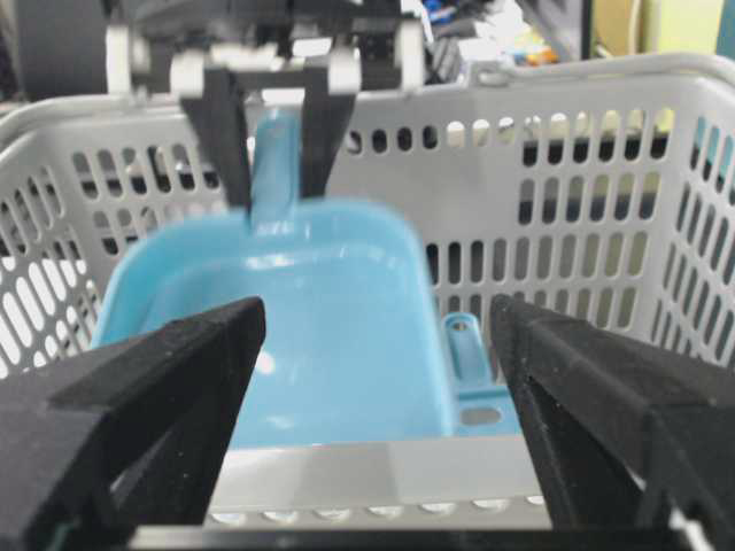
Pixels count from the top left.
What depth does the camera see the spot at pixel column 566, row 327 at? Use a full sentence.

The estimated depth of the spot at pixel column 566, row 327 from the camera is 0.126 m.

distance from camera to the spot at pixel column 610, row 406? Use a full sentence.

In this image, the depth of the spot at pixel column 610, row 406 is roughly 0.104 m.

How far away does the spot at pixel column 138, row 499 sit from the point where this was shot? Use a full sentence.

In camera coordinates, the spot at pixel column 138, row 499 has a depth of 0.118 m.

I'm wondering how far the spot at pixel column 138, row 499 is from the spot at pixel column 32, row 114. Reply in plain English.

Straight-line distance, the spot at pixel column 32, row 114 to the spot at pixel column 138, row 499: 0.362 m.

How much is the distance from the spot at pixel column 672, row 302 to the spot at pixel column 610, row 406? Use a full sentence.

The straight-line distance between the spot at pixel column 672, row 302 and the spot at pixel column 610, row 406 is 0.394 m.

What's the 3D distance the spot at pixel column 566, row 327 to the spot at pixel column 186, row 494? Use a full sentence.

Measured point to point, the spot at pixel column 566, row 327 and the spot at pixel column 186, row 494 are 0.070 m apart.

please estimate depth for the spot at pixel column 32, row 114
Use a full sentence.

The distance between the lens and the spot at pixel column 32, row 114 is 0.420 m.

